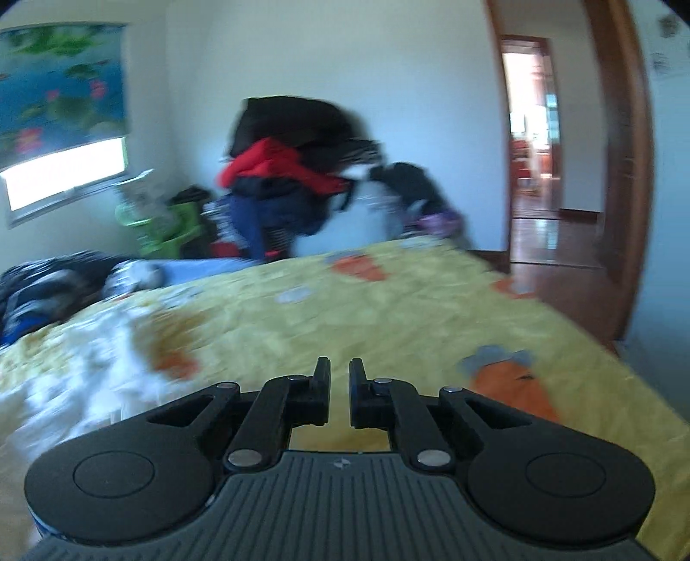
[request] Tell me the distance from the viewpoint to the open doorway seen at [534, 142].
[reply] 2.88 m
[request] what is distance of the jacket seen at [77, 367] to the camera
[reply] 0.41 m
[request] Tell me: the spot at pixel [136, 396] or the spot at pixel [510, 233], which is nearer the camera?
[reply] the spot at pixel [136, 396]
